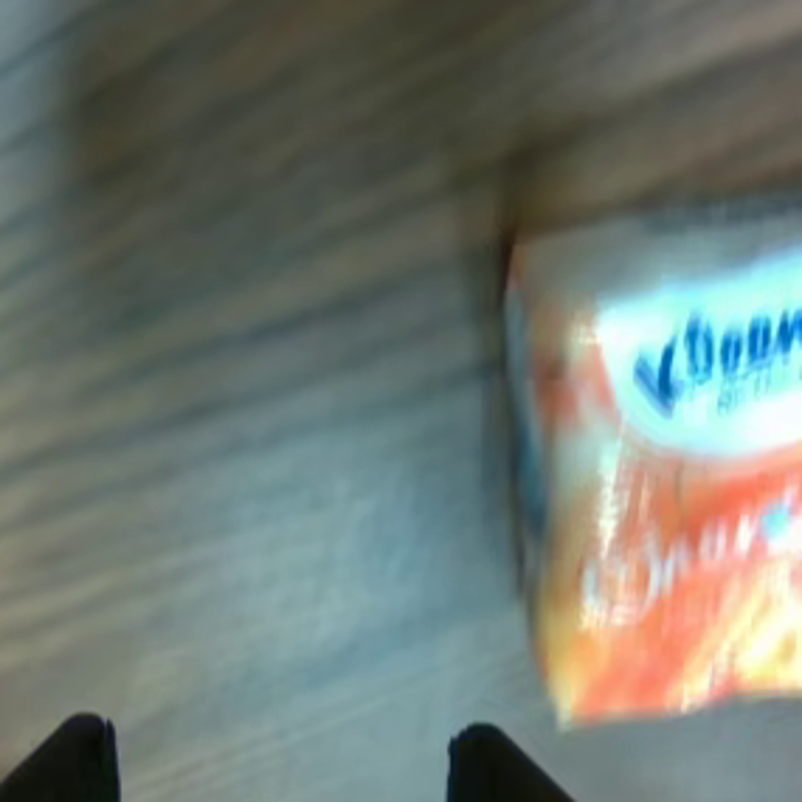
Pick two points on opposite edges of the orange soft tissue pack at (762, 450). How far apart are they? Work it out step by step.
True span ≈ 7.3 cm
Edges: (737, 201), (787, 694)
Apparent span = √((787 − 737)² + (694 − 201)²) = 496 px
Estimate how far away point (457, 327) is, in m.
0.133
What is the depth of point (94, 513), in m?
0.150
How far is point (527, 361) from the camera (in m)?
0.126
